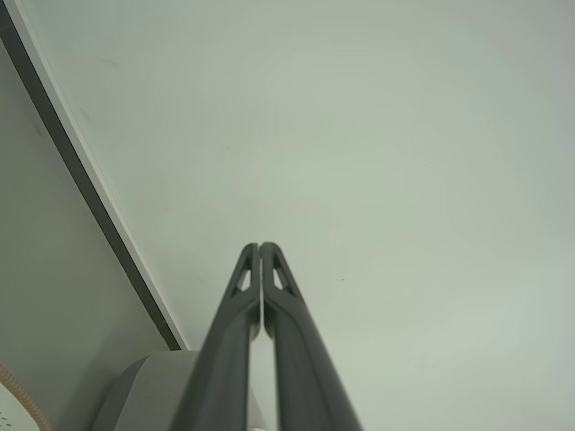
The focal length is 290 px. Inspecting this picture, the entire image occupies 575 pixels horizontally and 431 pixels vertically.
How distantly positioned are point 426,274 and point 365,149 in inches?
15.64

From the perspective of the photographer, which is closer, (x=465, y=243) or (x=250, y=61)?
(x=250, y=61)

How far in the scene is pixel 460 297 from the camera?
2.779 ft

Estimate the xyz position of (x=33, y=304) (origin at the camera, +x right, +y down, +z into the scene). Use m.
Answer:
(-0.478, 0.167, 0.480)

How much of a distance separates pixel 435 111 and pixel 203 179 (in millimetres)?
496

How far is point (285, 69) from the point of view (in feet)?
1.81

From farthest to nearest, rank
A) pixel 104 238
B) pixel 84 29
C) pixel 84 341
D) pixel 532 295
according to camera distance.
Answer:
pixel 532 295
pixel 104 238
pixel 84 341
pixel 84 29

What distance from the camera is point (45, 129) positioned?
1.875 ft

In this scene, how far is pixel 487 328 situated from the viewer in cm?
91.0

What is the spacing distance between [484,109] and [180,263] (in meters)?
0.77

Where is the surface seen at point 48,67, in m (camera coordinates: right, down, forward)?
(-0.469, -0.295, 0.521)

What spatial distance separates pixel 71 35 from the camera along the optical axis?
0.50 meters

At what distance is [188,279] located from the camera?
2.635 ft

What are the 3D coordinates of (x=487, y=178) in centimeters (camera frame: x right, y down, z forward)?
(43.0, -8.0, 67.4)

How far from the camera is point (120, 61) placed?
528 millimetres

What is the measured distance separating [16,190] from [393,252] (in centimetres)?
84.1

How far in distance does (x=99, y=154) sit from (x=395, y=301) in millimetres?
858

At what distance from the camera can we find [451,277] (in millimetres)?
813

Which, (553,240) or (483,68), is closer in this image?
(483,68)

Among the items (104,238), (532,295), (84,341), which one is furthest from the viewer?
(532,295)

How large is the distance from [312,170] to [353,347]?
0.62 metres

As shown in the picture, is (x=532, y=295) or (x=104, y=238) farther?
(x=532, y=295)

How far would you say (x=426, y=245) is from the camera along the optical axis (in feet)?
2.49
